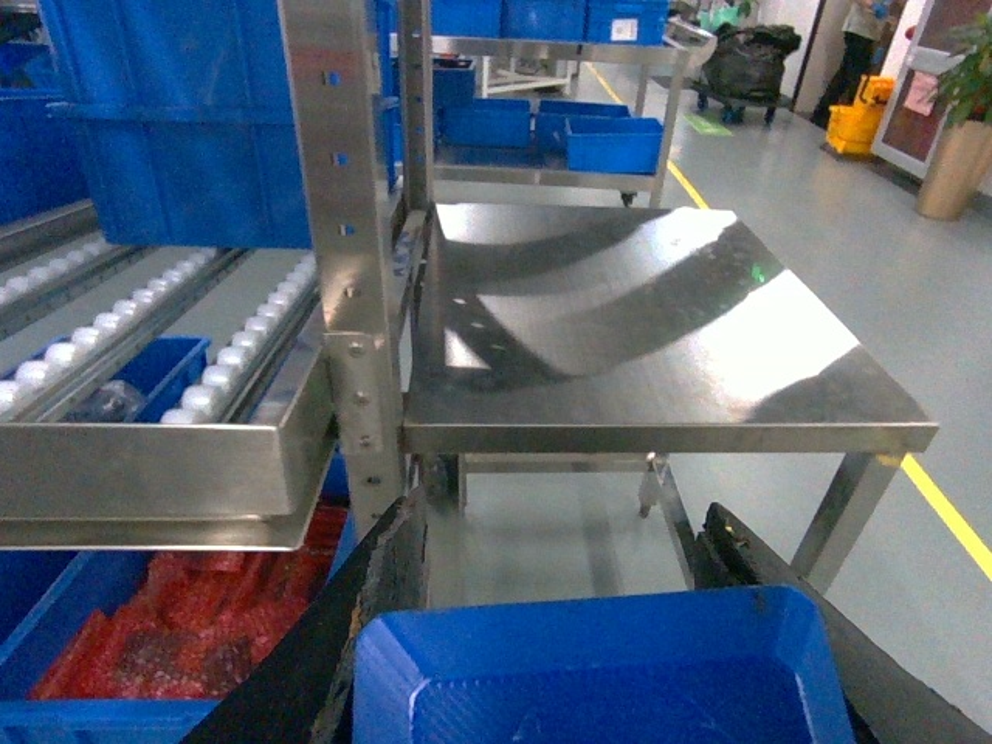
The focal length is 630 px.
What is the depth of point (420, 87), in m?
0.97
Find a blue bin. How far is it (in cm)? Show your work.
Location: (729, 665)
Opposite edges: (357, 665), (833, 665)
Apparent span = 833 - 357 = 476 px
Physical span ≈ 4.5 cm
Distance = focal length · physical span / apparent span = 630 · 4.5 / 476 = 6.0 cm
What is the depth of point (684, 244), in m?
1.00
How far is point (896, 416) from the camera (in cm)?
64.1
